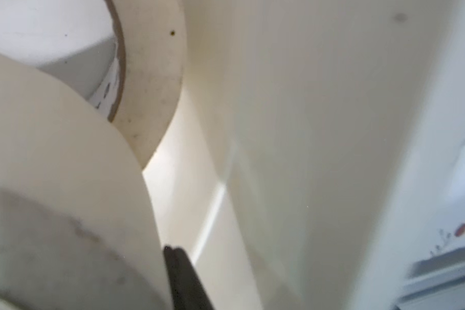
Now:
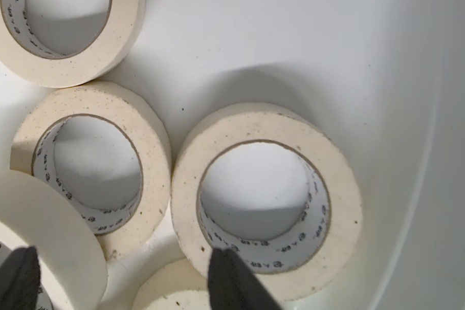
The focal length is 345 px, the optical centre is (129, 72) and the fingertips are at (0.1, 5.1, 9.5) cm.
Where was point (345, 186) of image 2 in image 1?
out of view
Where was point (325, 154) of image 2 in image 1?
out of view
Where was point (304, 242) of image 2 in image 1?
[108, 96]
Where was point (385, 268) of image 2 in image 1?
[234, 102]
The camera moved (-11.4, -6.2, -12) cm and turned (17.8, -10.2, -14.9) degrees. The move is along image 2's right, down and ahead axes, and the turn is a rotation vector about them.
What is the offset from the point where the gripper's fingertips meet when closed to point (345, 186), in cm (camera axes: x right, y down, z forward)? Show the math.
Match in image 1: out of view, so can't triangulate
Depth ≈ 21.6 cm
Right of the camera ≈ 13.6 cm
Down from the camera ≈ 6.7 cm
Offset = (right, down, depth) - fingertips = (13.6, 6.7, 21.6) - (0.1, 5.1, 9.5) = (13.5, 1.6, 12.1) cm
Would the fingertips close on that exact spot? no
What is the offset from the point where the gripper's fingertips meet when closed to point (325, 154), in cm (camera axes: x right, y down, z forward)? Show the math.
Match in image 1: out of view, so can't triangulate
Depth ≈ 21.7 cm
Right of the camera ≈ 12.4 cm
Down from the camera ≈ 4.8 cm
Offset = (right, down, depth) - fingertips = (12.4, 4.8, 21.7) - (0.1, 5.1, 9.5) = (12.3, -0.3, 12.2) cm
Would the fingertips close on that exact spot? no
